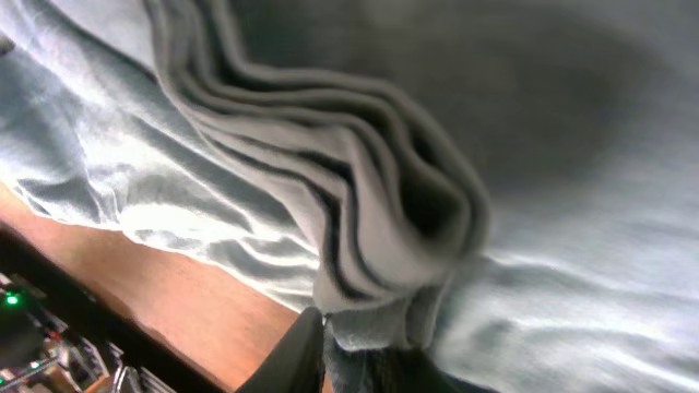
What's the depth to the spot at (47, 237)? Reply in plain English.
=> The distance from the camera to the spot at (47, 237) is 31.4 cm.
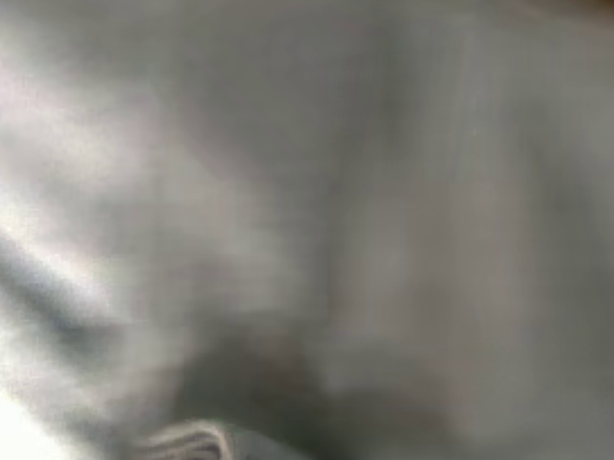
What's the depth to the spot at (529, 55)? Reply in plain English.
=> The distance from the camera to the spot at (529, 55) is 9.8 cm.
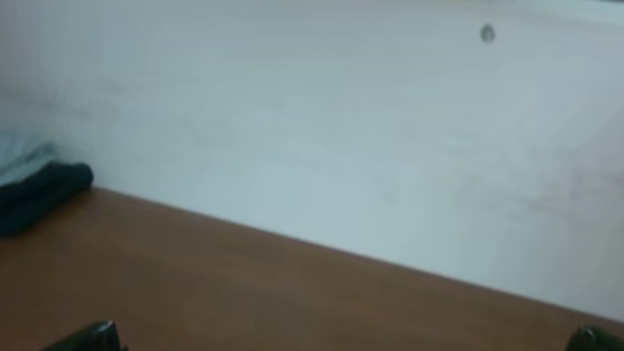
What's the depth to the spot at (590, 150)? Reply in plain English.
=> The distance from the camera to the spot at (590, 150) is 56.2 cm.
